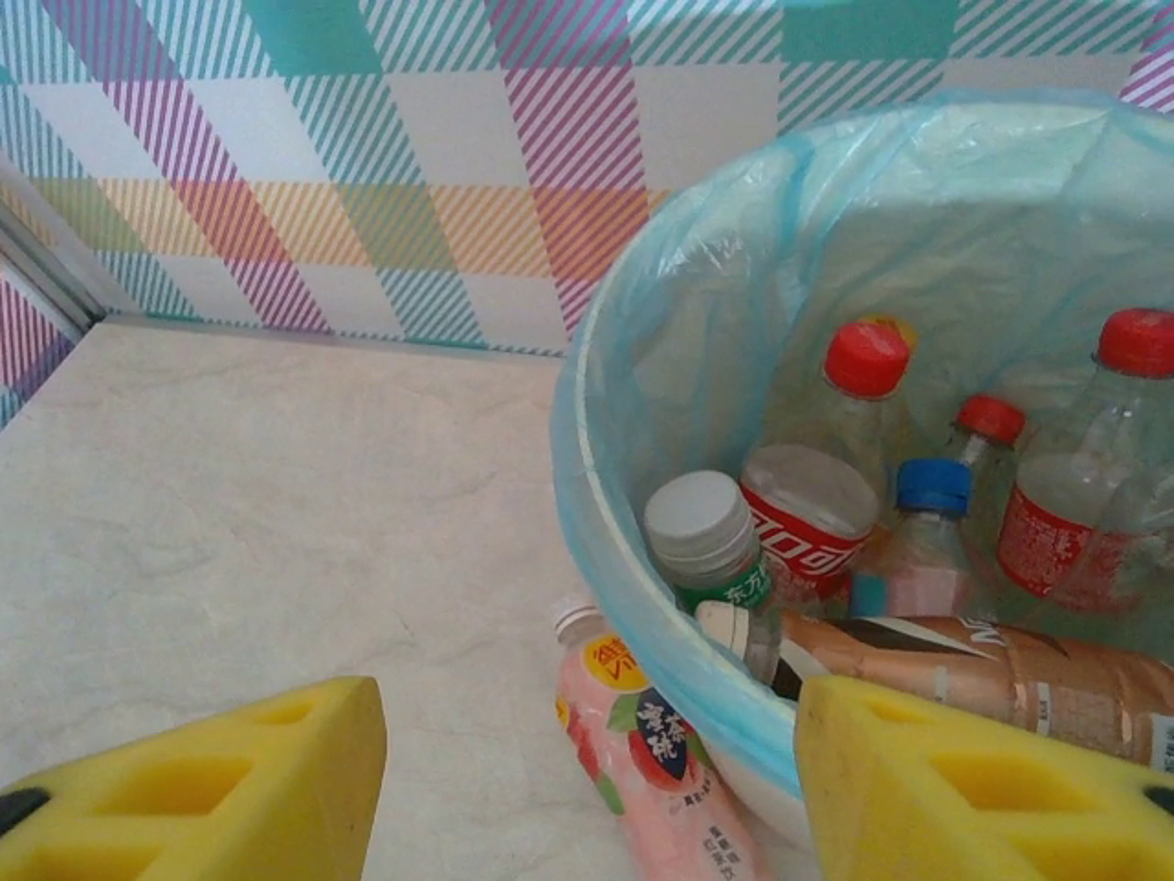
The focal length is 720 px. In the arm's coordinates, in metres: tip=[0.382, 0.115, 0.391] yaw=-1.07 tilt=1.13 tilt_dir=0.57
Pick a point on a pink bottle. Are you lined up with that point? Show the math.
Pink bottle: pixel (661, 771)
Where the gripper would land if it went straight down: below the picture
Gap right in the picture ≈ -0.005 m
Gap up in the picture ≈ 0.071 m
Picture right, in the arm's axes = (cos(yaw), sin(yaw)) = (cos(-1.07), sin(-1.07)) = (0.480, -0.877)
Picture up, in the arm's axes = (-sin(yaw), cos(yaw)) = (0.877, 0.480)
Move = gap right · picture right + gap up · picture up = -0.005 · (0.480, -0.877) + 0.071 · (0.877, 0.480) = (0.060, 0.038) m
Goal = tip + move = (0.382, 0.115) + (0.060, 0.038) = (0.442, 0.153) m
Length of the move = √(0.060² + 0.038²) = 0.071 m
Lined up (within 0.02 m)? 0.071 ≥ 0.02, so no
